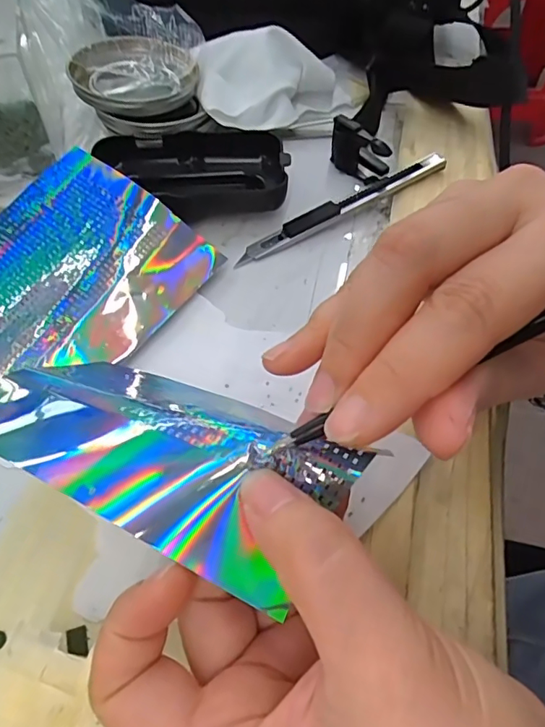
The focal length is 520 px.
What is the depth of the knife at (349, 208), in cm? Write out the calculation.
Edges: (234, 265), (444, 158)
Actual size across the line of sight ≈ 13.2 cm
Size in the image = √((444 − 234)² + (265 − 158)²) = 236 px
Depth = focal length × actual size ÷ size in the image = 520 × 13.2 ÷ 236 = 29.1 cm
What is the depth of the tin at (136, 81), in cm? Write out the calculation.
Edges: (68, 77), (199, 77)
Actual size across the line of sight ≈ 8.2 cm
Size in the image = 199 − 68 = 131 px
Depth = focal length × actual size ÷ size in the image = 520 × 8.2 ÷ 131 = 32.5 cm
